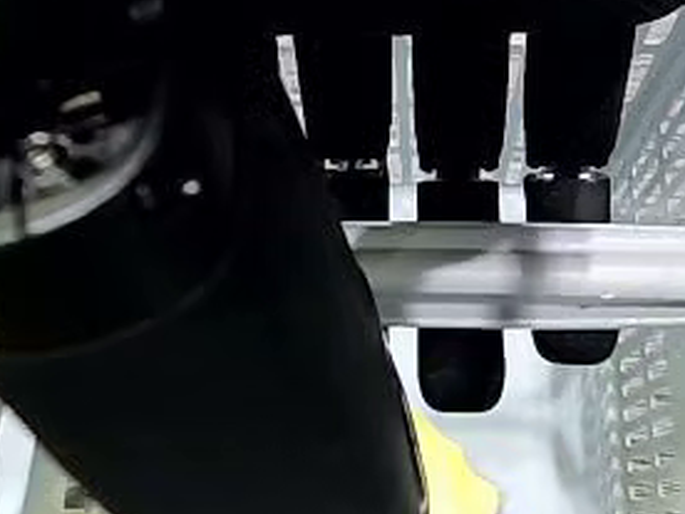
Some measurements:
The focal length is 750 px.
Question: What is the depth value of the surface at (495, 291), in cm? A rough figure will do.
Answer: approx. 10 cm

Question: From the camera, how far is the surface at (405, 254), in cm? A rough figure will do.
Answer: approx. 10 cm

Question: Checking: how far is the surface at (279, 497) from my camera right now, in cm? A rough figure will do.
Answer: approx. 7 cm

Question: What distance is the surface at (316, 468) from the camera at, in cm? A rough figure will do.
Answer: approx. 7 cm

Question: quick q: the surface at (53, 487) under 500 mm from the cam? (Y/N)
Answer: Y

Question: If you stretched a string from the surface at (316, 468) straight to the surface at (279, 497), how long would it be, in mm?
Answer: approx. 5 mm

